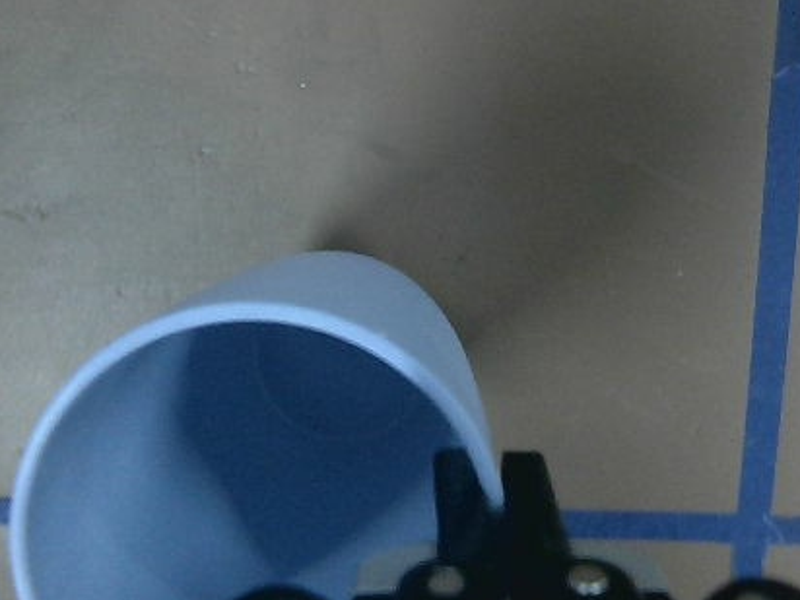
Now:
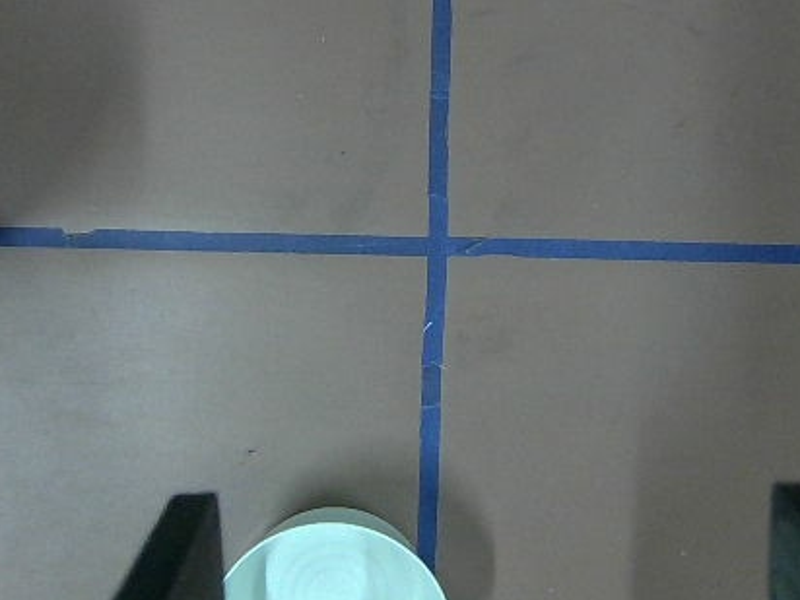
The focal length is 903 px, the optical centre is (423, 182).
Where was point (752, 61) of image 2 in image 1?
[492, 201]
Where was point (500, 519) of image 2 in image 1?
out of view
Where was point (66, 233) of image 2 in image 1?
out of view
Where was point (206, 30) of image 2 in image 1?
out of view
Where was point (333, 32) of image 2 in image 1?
out of view
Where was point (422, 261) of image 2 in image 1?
out of view
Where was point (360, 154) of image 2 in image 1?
out of view
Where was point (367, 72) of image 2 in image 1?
out of view
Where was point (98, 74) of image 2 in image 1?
out of view
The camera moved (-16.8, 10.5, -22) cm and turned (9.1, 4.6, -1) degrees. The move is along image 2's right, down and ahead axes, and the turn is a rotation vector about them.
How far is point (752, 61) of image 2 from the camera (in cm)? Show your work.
In image 1: (492, 201)
Lens distortion: small
With the camera's turn undone = (492, 201) rotated by (-9.1, -4.6, 1) degrees = (418, 347)
Shift in x = 418 - 752 = -334 px
Pixels from centre = 418 - 423 = -5 px
Depth = (focal length * move right - pixels from centre * move ahead) / shift = (903 * (-16.8) - (-5) * (-22)) / (-334) = (-15170.4 - 110) / (-334) = -15280.4 / (-334) = 45.7 cm
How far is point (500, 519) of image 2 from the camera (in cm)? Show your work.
In image 1: out of view, so can't triangulate
Depth by eye ≈ 47.2 cm
